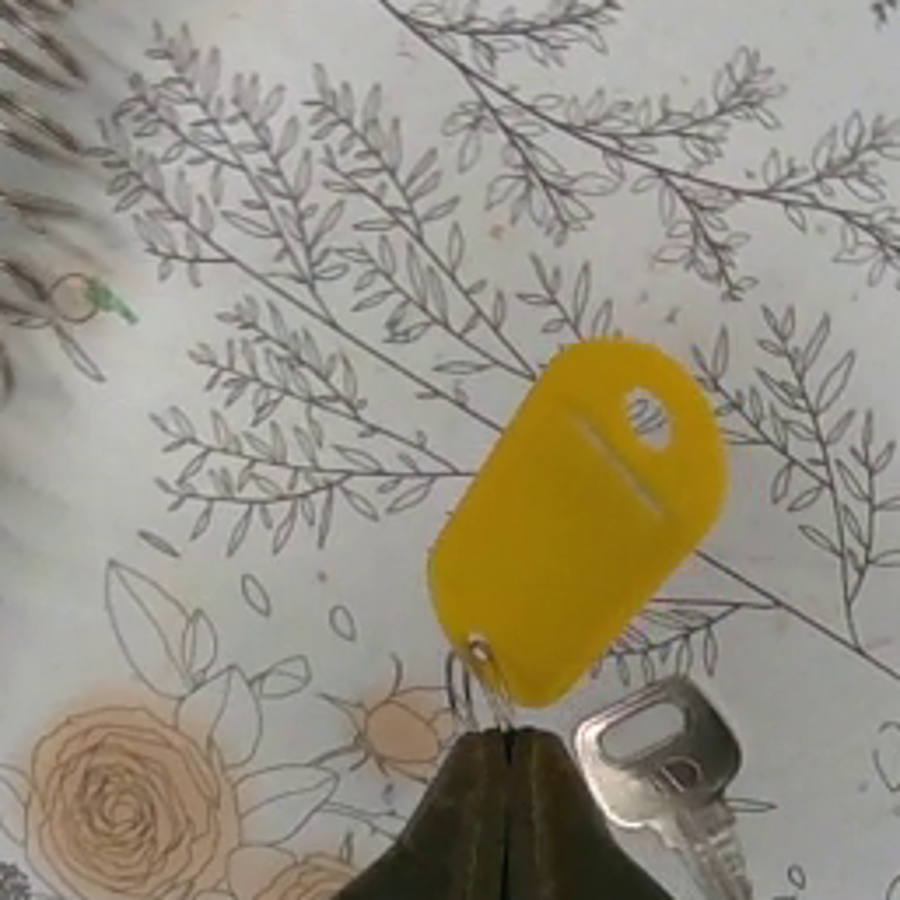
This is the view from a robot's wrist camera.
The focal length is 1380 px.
Considering only the image's vertical axis, the way the yellow plastic tag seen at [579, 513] lies from the plain silver key is up.
the plain silver key is the destination; in depth from the camera, the yellow plastic tag goes farther
To bring the plain silver key to the horizontal middle of the image, push it to the left.
